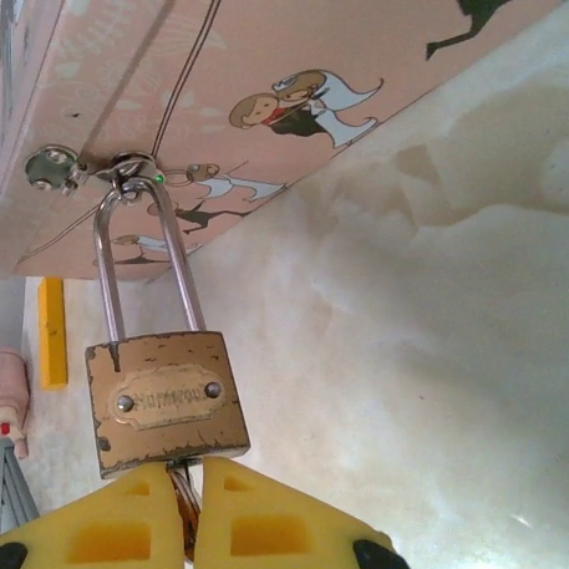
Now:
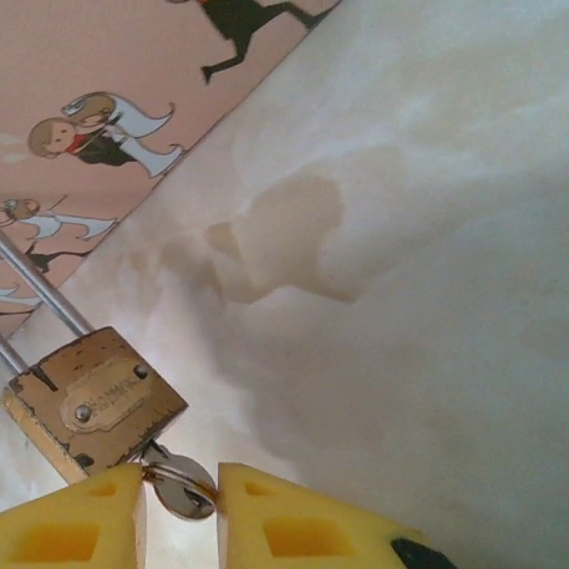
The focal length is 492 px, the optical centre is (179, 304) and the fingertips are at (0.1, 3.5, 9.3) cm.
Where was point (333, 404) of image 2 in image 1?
[551, 320]
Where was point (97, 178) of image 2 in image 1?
[282, 147]
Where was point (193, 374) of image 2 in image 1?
[370, 299]
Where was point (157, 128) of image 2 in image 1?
[358, 102]
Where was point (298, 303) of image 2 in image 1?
[511, 221]
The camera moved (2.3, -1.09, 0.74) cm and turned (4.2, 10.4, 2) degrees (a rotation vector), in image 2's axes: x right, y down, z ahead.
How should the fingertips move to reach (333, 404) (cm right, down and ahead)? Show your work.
In image 1: (551, 320)
Lens distortion: small
Corrected for the turn = (551, 320) rotated by (-4.2, -10.4, -2) degrees = (428, 342)
Disparity in x = 428 - 333 = 95 px
Pixels from centre = 428 - 179 = 249 px
Depth = (focal length × move right - pixels from centre × move ahead) / disparity = (492 × 2.3 - 249 × 0.74) / 95 = (1131.6 - 184.26) / 95 = 947.34 / 95 = 10.0 cm
Right of the camera = (x - centre x) × depth / focal length = (333 - 179) × 10.0 / 492 = 3.1 cm
Down from the camera = (y - centre y) × depth / focal length = (404 - 304) × 10.0 / 492 = 2.0 cm
Offset = (right, down, depth) - fingertips = (3.1, 2.0, 10.0) - (0.1, 3.5, 9.3) = (3.0, -1.5, 0.7) cm
Between the fingers? maybe
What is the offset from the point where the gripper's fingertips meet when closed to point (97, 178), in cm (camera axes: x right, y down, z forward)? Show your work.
In image 1: (282, 147)
Lens distortion: small
Corrected for the turn = (282, 147) rotated by (-4.2, -10.4, -2) degrees = (185, 187)
Disparity in x = 185 - 97 = 88 px
Pixels from centre = 185 - 179 = 6 px
Depth = (focal length × move right - pixels from centre × move ahead) / disparity = (492 × 2.3 - 6 × 0.74) / 88 = (1131.6 - 4.44) / 88 = 1127.16 / 88 = 12.8 cm
Right of the camera = (x - centre x) × depth / focal length = (97 - 179) × 12.8 / 492 = -2.1 cm
Down from the camera = (y - centre y) × depth / focal length = (178 - 304) × 12.8 / 492 = -3.3 cm
Offset = (right, down, depth) - fingertips = (-2.1, -3.3, 12.8) - (0.1, 3.5, 9.3) = (-2.2, -6.8, 3.5) cm
Between the fingers? no
